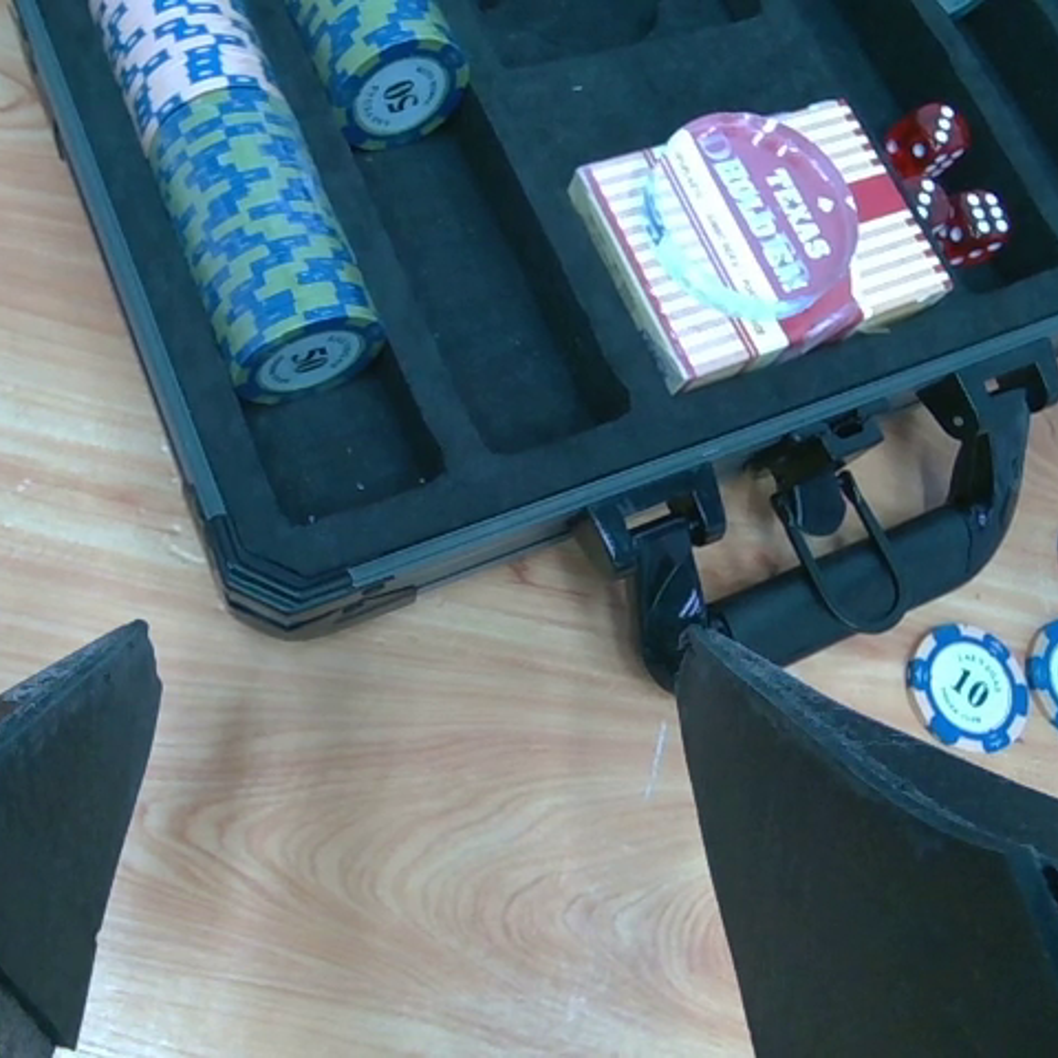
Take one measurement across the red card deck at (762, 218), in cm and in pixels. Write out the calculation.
True size ≈ 6.9 cm
Opposite edges: (719, 113), (815, 345)
Size in pixels = sqrt((815 - 719)^2 + (345 - 113)^2) = 251 px
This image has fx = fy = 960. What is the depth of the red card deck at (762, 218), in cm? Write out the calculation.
Depth = focal length * true size / size in pixels = 960 * 6.9 / 251 = 26.4 cm
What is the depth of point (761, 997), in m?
0.114
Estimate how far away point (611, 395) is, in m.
0.247
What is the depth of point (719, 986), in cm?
25.3
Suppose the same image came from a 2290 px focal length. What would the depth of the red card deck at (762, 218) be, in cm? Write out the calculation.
Depth = focal length * true size / size in pixels = 2290 * 6.9 / 251 = 63.0 cm
